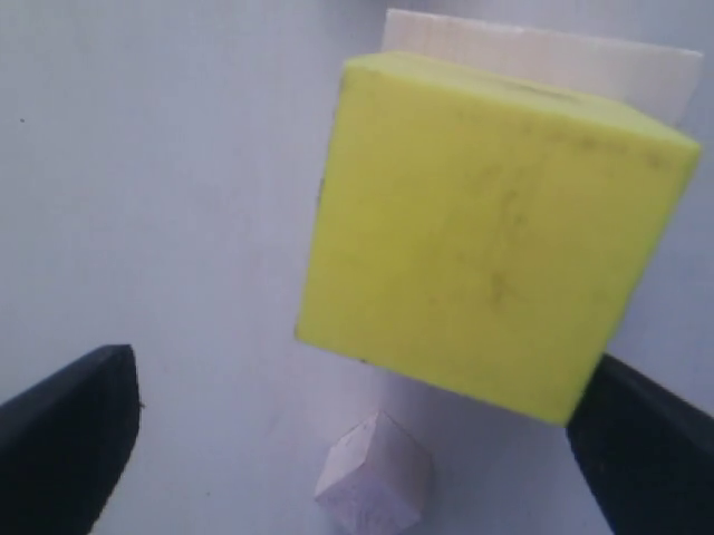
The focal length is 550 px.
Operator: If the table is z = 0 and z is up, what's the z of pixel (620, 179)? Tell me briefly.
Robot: Measured up from the table, pixel (620, 179) is at 13.9 cm.
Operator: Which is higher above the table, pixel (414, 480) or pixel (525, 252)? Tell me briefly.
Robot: Of pixel (414, 480) and pixel (525, 252), pixel (525, 252) is higher.
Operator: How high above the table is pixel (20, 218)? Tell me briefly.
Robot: Pixel (20, 218) is 0.0 cm above the table.
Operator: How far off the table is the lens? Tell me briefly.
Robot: The camera is 23.5 cm above the table.
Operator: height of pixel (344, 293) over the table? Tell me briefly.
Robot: Relative to the table, the height of pixel (344, 293) is 13.8 cm.
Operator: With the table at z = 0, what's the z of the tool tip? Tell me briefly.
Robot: The tool tip's height over the table is 13.6 cm.
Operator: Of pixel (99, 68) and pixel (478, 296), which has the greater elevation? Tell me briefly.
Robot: The one that's higher is pixel (478, 296).
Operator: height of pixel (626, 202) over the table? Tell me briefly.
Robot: Relative to the table, the height of pixel (626, 202) is 13.8 cm.
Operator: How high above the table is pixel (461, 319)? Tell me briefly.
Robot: Measured up from the table, pixel (461, 319) is at 13.8 cm.
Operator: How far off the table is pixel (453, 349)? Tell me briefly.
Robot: Relative to the table, the height of pixel (453, 349) is 13.8 cm.
